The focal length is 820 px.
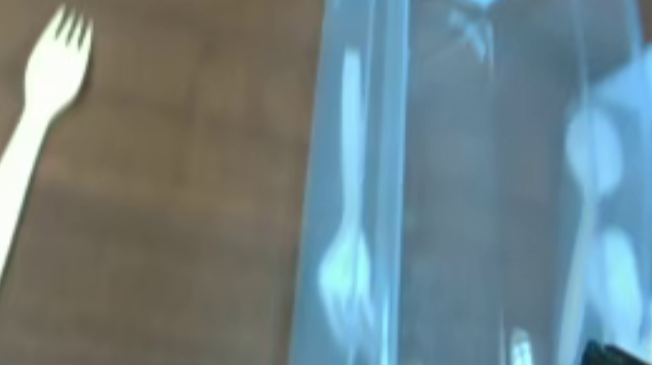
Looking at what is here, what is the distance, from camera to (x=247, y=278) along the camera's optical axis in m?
0.387

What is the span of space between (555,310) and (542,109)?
0.115 m

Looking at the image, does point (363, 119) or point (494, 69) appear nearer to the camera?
point (363, 119)

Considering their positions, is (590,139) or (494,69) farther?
(494,69)

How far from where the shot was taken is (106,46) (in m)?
0.392

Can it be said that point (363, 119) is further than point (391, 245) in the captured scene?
Yes

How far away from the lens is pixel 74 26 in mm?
387

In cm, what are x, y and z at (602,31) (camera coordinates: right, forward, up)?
(14.1, 44.7, 7.9)

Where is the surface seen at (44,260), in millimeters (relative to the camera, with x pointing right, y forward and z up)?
(-122, 344, -34)

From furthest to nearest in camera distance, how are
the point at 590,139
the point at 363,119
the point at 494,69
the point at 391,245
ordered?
the point at 494,69 > the point at 590,139 > the point at 363,119 > the point at 391,245

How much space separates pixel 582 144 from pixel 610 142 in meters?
0.040

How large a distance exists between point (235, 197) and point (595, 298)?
206 mm

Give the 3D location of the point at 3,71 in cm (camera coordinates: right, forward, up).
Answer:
(-15.1, 36.3, 5.1)

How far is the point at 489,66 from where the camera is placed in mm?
503

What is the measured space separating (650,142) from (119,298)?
0.266 metres

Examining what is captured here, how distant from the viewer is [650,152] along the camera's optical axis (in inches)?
16.87

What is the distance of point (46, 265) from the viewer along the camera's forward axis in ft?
1.127

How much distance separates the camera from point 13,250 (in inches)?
13.35

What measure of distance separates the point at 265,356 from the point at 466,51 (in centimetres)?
22.7

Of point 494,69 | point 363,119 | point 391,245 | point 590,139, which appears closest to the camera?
point 391,245

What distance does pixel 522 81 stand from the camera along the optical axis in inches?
19.82

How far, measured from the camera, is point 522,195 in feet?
1.576

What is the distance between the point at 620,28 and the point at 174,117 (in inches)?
8.98
